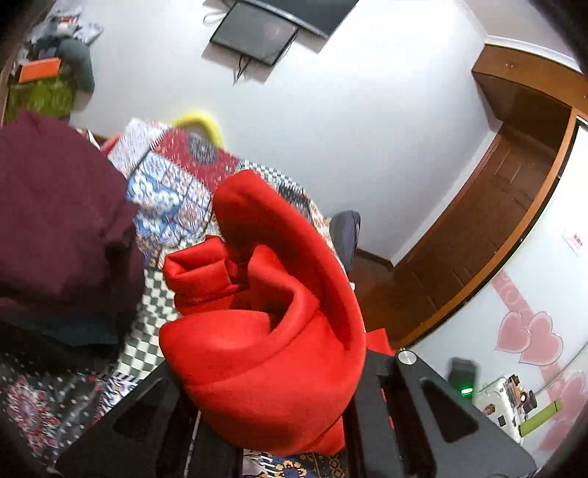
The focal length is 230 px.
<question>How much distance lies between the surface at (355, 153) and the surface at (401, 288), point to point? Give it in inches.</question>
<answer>53.3 in.</answer>
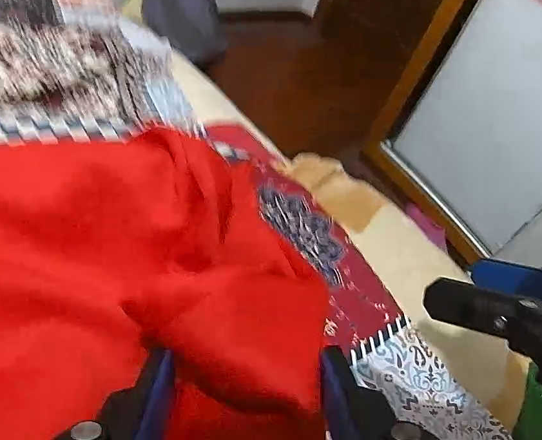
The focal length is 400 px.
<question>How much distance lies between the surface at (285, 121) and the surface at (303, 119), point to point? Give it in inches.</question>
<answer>3.2 in.</answer>
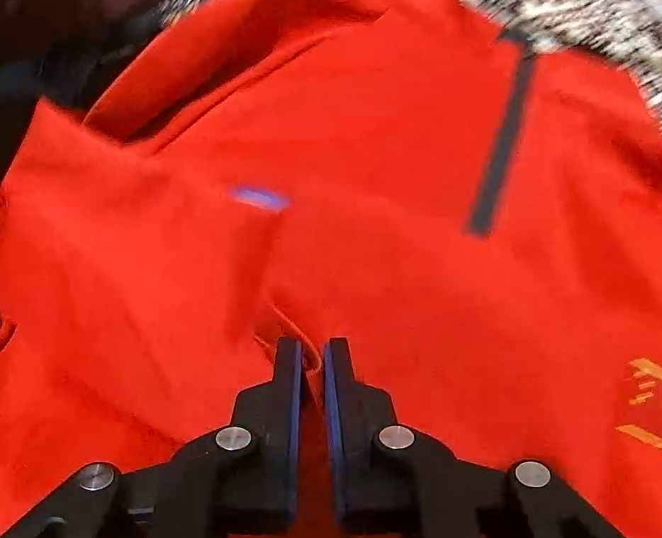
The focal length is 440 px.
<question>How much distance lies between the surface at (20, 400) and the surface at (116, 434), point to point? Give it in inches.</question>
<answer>1.9 in.</answer>
